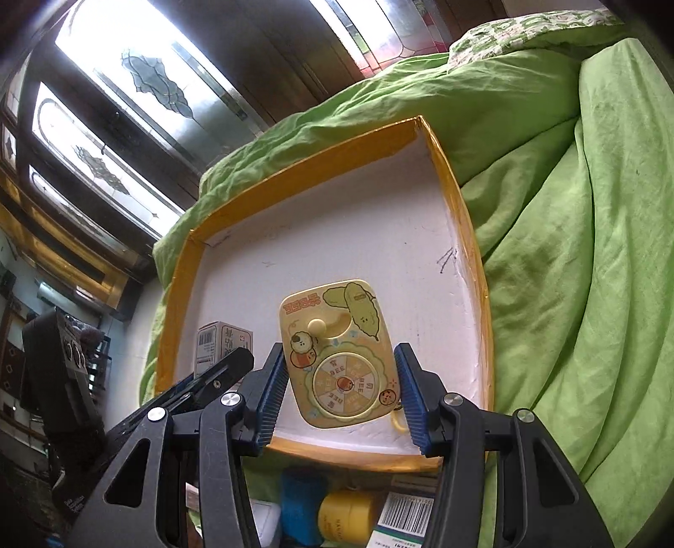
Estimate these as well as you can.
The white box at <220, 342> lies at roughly 6.7 inches from the camera.
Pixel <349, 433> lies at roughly 5.9 inches from the camera.
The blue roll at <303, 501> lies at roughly 5.2 inches from the camera.
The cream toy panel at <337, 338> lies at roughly 4.1 inches from the camera.
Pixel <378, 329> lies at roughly 4.1 inches from the camera.
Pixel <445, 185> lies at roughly 6.4 inches from the camera.
